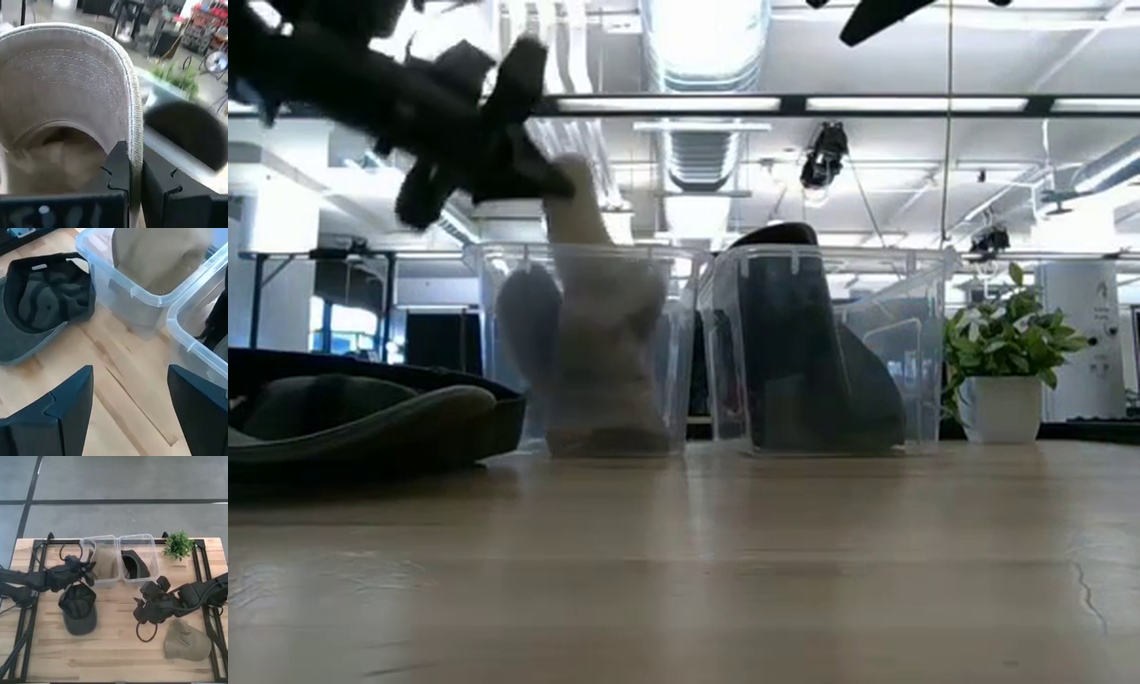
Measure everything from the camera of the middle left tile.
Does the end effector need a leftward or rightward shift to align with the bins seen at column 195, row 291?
Right.

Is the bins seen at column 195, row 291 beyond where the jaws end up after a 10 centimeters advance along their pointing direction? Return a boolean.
True

